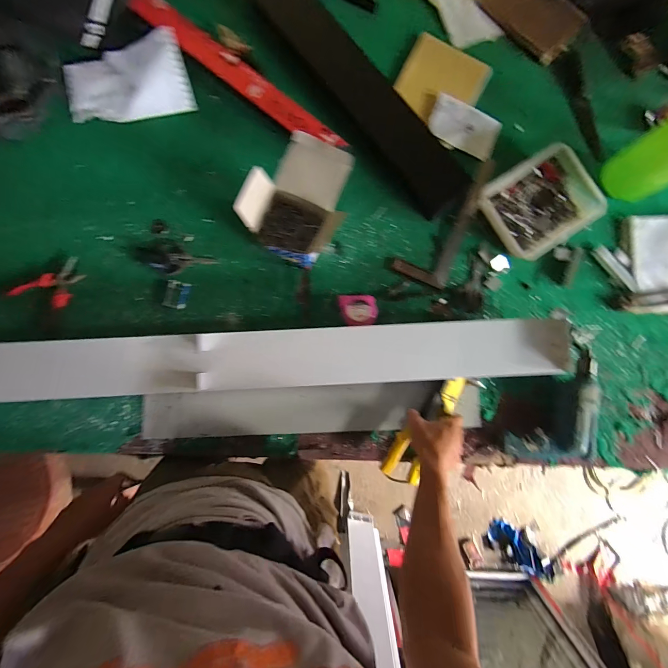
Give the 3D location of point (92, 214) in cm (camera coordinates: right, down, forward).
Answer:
(-48.1, -23.7, 63.8)

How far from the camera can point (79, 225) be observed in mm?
634

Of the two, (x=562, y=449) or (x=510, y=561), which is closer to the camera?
(x=562, y=449)

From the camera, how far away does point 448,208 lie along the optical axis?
2.158ft

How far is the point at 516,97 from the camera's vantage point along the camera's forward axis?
708 mm

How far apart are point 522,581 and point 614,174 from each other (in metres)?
1.414

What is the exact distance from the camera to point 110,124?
0.660 metres

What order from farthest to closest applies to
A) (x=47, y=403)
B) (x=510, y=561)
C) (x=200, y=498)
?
1. (x=510, y=561)
2. (x=47, y=403)
3. (x=200, y=498)

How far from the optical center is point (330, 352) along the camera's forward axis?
2.115 feet

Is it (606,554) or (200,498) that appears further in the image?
(606,554)

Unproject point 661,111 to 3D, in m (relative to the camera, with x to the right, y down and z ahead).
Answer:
(0.721, -0.490, 0.708)

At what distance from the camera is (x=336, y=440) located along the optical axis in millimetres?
641

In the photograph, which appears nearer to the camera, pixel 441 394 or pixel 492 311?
pixel 441 394

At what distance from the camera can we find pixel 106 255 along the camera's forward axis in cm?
63.2

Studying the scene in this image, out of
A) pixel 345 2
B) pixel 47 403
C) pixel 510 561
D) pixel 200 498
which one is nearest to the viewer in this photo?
pixel 200 498

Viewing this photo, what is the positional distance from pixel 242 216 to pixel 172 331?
0.274 metres

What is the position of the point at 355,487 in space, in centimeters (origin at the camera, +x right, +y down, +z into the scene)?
(8.6, 61.5, 128.5)

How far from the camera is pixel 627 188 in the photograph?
0.695 meters

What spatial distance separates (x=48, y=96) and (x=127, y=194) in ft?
0.746

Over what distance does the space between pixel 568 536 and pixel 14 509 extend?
6.259ft

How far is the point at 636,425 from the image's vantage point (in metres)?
0.683

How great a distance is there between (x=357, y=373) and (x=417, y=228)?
1.082ft

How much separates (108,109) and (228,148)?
25.7 centimetres
